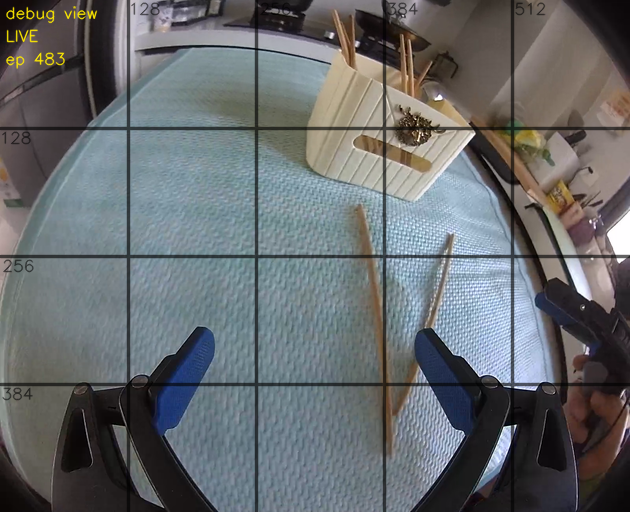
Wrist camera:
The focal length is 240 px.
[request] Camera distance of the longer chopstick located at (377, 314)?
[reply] 0.197 m
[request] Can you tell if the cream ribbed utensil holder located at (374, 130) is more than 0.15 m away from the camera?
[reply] Yes
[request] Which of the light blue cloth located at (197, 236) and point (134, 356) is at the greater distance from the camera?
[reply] The light blue cloth located at (197, 236)
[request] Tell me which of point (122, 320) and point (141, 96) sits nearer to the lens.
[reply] Point (122, 320)
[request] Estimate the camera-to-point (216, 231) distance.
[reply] 0.192 m
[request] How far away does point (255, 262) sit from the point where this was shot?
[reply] 0.190 m
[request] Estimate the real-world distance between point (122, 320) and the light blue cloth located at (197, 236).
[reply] 0.092 m
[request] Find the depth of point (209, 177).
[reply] 0.216 m
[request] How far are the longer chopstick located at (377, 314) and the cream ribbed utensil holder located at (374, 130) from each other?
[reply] 0.171 m
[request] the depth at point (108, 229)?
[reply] 0.158 m
